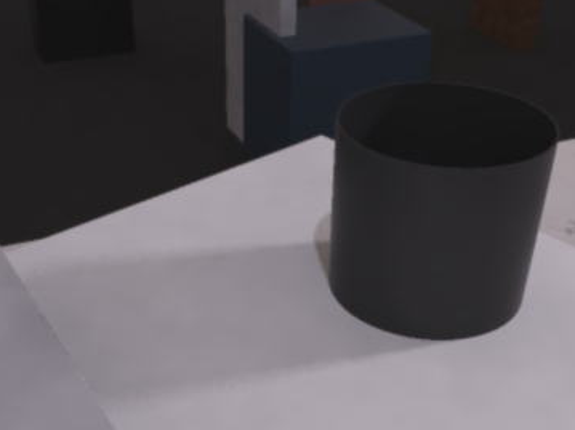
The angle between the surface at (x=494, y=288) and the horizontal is 89 deg.
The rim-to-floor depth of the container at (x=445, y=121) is 8.8 centimetres.
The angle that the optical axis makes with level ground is 29 deg.
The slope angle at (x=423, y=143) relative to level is 90 deg.
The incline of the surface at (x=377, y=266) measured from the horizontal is 89 deg.
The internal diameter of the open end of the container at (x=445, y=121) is 10.0 centimetres.
